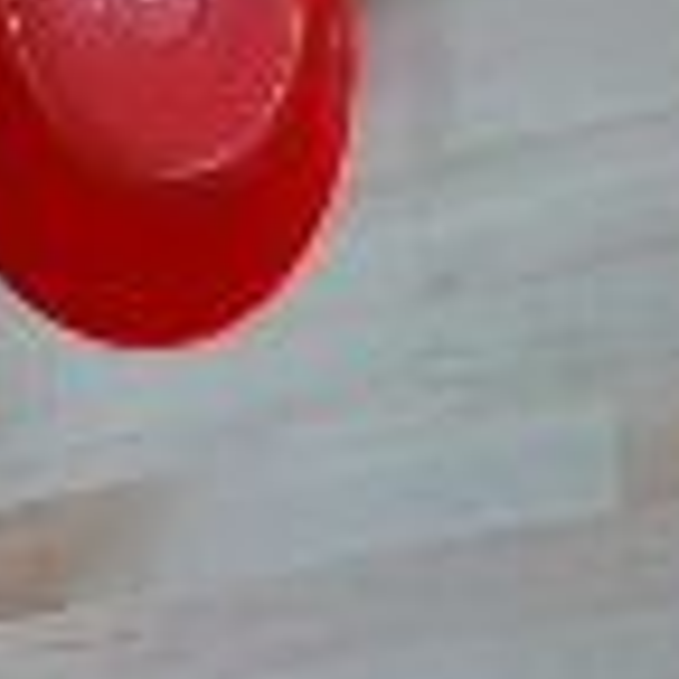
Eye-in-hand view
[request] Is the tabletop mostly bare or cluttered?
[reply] Bare
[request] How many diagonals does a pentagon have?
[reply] A pentagon has five diagonals.
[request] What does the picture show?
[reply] A shiny red round object, partly cut off at the upper left, rests on a pale wooden surface.
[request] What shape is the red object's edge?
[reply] Its visible edge is smoothly curved and rounded.
[request] From this vantage point, how far off is the bowl located at (136,23), in centimeters? Tell me briefly.
[reply] 35.8 centimeters or so.
[request] camera to the spot at pixel (136,80) distance pls
Use centimeters. Answer in a sentence.
[reply] The camera is 36.3 centimeters from the spot at pixel (136,80).
